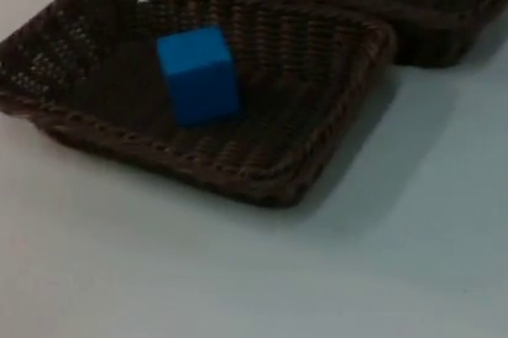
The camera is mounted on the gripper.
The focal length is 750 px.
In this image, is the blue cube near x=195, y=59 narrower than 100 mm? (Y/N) Y
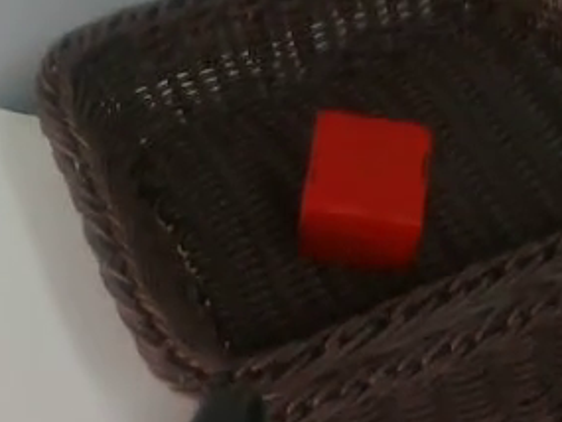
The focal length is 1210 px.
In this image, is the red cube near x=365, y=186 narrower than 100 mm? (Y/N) Y
